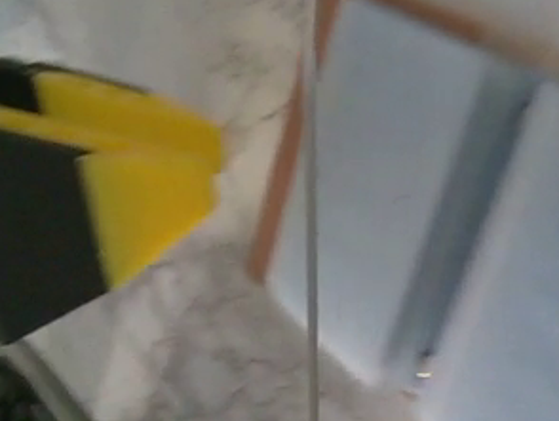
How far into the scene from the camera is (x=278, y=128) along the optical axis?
0.855 feet

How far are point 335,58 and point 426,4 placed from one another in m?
0.028

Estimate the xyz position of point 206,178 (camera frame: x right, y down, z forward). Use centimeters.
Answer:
(-2.0, -0.8, 20.9)

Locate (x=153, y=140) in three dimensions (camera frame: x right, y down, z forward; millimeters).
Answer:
(-39, -21, 240)

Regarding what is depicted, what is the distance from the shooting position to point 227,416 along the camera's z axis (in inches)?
11.93

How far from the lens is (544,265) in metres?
0.163

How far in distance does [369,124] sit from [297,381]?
105 millimetres

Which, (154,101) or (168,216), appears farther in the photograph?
(154,101)

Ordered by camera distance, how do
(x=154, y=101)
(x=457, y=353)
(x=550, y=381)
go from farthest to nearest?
(x=154, y=101), (x=457, y=353), (x=550, y=381)

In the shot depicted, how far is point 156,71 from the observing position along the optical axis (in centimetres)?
32.5

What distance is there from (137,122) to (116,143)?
0.128 feet

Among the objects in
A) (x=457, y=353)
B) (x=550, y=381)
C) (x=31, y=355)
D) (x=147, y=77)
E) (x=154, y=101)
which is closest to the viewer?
(x=550, y=381)

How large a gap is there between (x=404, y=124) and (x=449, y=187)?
0.84 inches

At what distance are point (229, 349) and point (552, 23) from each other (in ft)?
0.581

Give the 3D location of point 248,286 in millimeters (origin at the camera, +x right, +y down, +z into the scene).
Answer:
(-12, 29, 283)

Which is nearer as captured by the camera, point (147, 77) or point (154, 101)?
point (154, 101)

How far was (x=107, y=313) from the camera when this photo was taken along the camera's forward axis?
387 mm

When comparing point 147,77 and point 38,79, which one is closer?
point 38,79

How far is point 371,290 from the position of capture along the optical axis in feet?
0.674

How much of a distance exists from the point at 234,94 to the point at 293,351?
3.76 inches

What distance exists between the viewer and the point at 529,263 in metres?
0.166

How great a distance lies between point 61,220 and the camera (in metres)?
0.188

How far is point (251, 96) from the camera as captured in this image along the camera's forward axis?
0.273m
